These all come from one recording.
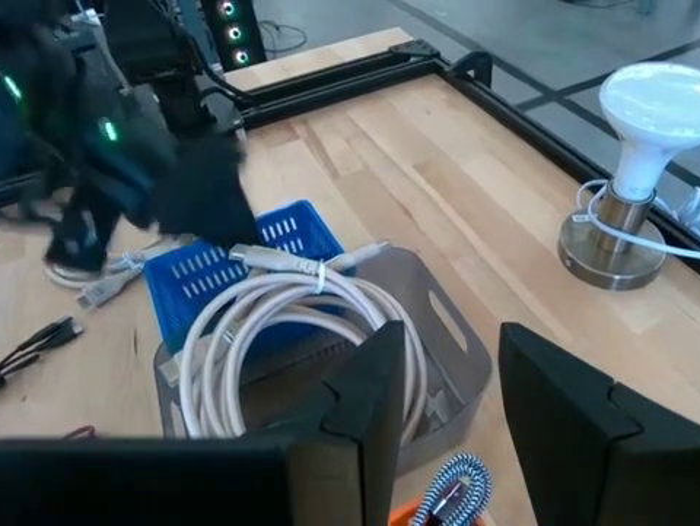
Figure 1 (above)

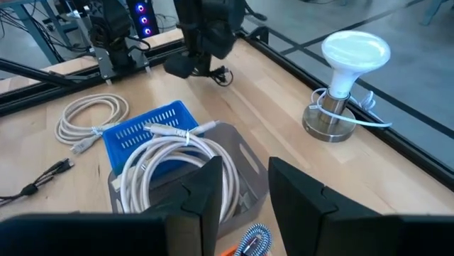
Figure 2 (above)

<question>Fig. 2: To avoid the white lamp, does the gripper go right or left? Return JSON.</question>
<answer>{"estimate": "left"}</answer>
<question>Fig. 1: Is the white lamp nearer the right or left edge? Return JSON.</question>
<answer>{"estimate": "right"}</answer>
